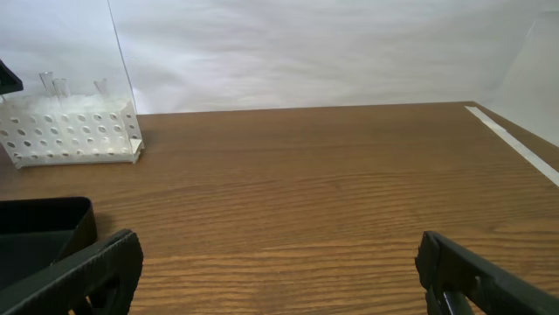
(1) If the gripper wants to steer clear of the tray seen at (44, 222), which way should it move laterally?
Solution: Right
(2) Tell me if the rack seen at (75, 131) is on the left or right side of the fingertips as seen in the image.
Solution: Left
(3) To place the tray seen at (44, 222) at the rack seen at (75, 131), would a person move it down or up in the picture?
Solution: Up
